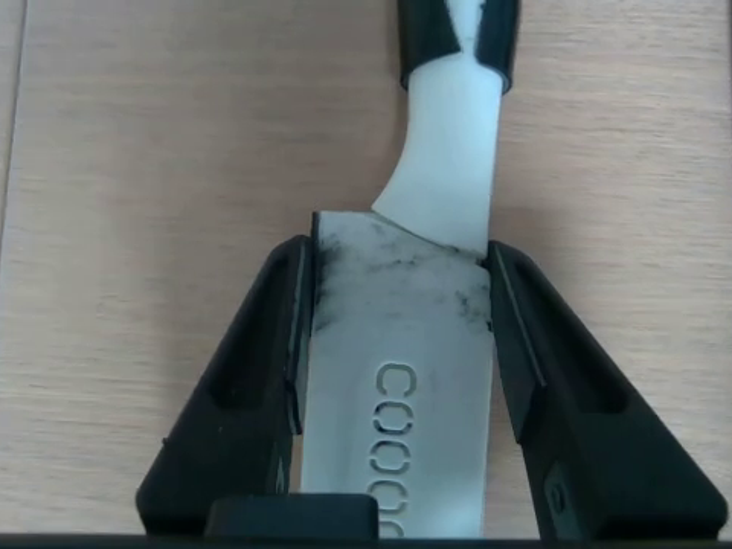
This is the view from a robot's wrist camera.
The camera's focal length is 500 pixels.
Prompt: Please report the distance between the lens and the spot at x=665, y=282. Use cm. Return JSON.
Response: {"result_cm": 14.2}

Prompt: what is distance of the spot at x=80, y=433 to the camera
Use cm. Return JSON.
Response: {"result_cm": 13.2}

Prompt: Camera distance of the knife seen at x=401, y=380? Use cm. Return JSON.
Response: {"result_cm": 12.4}

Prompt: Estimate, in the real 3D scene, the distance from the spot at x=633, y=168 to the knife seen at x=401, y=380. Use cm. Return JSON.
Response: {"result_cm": 9.2}

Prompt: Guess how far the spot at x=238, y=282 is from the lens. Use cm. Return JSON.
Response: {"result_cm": 13.8}

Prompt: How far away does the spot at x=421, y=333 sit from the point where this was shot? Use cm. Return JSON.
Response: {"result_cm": 12.6}

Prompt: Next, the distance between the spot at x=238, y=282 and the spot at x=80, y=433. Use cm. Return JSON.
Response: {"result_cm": 5.8}

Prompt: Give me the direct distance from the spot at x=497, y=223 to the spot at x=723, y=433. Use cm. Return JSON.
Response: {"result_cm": 8.6}

